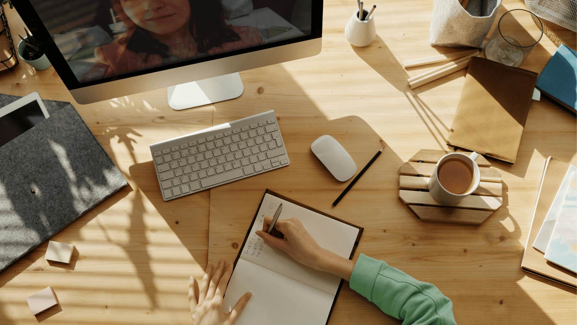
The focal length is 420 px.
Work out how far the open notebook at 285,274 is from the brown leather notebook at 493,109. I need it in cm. Straight line: 58 cm.
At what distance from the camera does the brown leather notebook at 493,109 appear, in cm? 93 cm.
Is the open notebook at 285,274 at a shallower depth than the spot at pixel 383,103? yes
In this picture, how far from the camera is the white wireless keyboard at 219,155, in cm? About 90 cm.
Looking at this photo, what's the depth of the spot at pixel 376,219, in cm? Its depth is about 87 cm.
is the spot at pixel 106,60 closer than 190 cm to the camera yes
